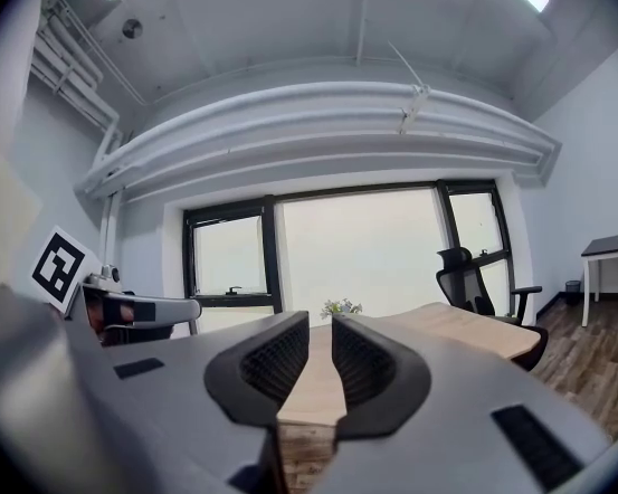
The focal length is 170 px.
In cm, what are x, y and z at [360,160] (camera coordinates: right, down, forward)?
(38.7, -65.5, 114.7)

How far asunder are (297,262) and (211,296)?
0.861 m

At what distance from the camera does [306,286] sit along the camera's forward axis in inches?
56.71

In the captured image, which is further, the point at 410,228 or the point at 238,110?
the point at 410,228

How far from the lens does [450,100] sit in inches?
24.08

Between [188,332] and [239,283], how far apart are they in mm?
715

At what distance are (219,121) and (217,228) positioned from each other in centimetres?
99.3

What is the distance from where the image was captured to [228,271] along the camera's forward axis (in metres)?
1.498

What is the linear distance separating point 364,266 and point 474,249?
1261 mm

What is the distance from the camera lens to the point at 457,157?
109.6 cm

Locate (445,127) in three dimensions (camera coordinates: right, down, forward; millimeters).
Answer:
(1011, -872, 851)

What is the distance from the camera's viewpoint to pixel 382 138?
106.9cm

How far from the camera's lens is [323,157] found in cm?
116.1

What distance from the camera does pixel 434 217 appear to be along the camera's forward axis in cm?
140.8

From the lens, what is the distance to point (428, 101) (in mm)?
655

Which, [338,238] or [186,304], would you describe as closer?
[186,304]

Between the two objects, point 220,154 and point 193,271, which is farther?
point 193,271

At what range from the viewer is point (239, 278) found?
1.485 meters

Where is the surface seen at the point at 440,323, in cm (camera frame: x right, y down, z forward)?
(69.4, 42.7, 72.5)

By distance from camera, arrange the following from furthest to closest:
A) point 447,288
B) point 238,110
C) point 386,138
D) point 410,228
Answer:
point 410,228
point 386,138
point 447,288
point 238,110

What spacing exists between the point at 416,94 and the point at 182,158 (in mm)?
1543

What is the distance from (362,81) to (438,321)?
4.429 ft

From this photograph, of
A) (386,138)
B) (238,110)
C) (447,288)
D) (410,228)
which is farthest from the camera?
(410,228)
